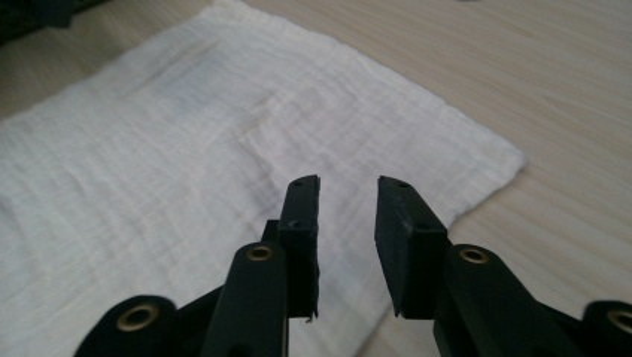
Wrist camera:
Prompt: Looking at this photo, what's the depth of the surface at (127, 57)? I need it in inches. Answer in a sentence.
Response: In camera coordinates, the surface at (127, 57) has a depth of 10.6 in.

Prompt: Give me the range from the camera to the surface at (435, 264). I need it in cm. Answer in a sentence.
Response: Looking through the camera, the surface at (435, 264) is about 7.2 cm away.

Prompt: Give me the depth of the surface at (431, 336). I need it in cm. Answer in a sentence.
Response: Along the camera's viewing axis, the surface at (431, 336) is 13.7 cm out.

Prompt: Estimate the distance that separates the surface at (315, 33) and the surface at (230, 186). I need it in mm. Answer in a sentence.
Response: distance from the surface at (315, 33) to the surface at (230, 186) is roughly 155 mm

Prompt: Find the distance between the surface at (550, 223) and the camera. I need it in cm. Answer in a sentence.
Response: From the lens, the surface at (550, 223) is about 16.1 cm away.

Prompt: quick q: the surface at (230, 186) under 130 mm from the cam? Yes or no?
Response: No.

